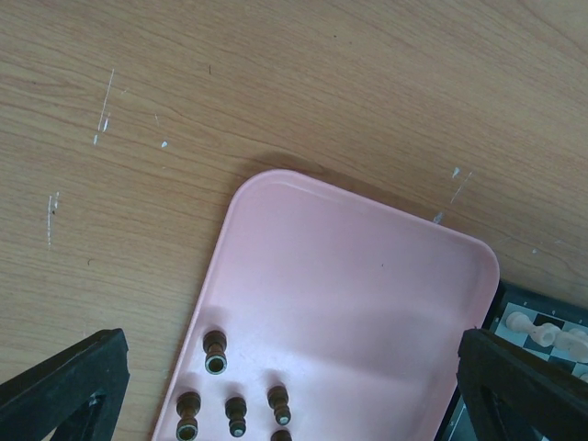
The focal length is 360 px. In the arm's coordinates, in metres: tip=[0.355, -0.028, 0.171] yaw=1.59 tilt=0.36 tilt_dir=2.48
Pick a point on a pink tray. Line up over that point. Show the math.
Pink tray: at (344, 299)
Spot straight below the gripper: (240, 238)
Offset right in the image ≈ 0.076 m
Offset up in the image ≈ -0.050 m
Image right, in the arm's axes = (cos(yaw), sin(yaw)) = (cos(1.59), sin(1.59)) = (-0.019, 1.000)
Image up, in the arm's axes = (-sin(yaw), cos(yaw)) = (-1.000, -0.019)
Move = offset right · image right + offset up · image up = 0.076 · (-0.019, 1.000) + (-0.050) · (-1.000, -0.019) = (0.049, 0.077) m
Target = tip + move = (0.355, -0.028) + (0.049, 0.077) = (0.404, 0.049) m
Length of the move = √(0.049² + 0.077²) = 0.091 m
Already lined up (within 0.02 m)? 0.091 ≥ 0.02, so no
